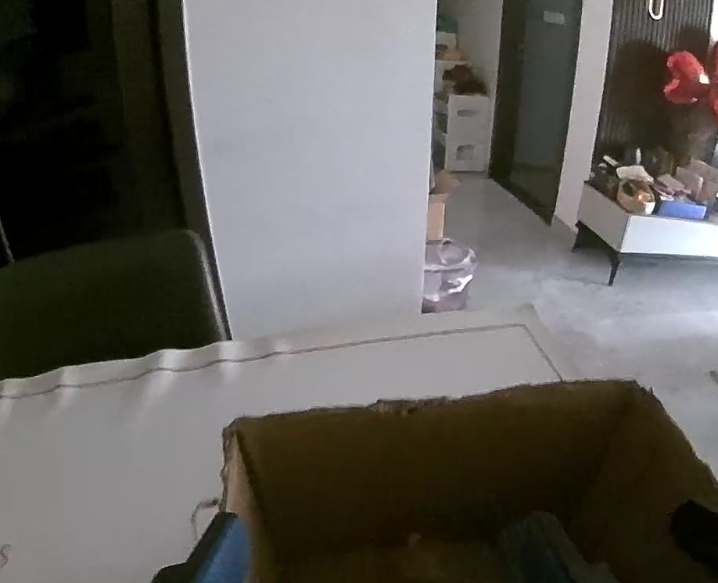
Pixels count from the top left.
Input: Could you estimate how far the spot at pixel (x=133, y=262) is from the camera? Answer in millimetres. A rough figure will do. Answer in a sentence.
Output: I'd estimate 548 millimetres.
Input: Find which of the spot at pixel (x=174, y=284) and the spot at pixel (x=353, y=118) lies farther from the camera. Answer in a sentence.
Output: The spot at pixel (x=353, y=118) is more distant.
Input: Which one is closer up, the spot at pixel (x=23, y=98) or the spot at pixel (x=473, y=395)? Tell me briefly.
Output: the spot at pixel (x=473, y=395)
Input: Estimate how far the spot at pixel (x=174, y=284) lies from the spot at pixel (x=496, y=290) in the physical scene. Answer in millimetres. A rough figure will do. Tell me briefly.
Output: Roughly 1695 millimetres.
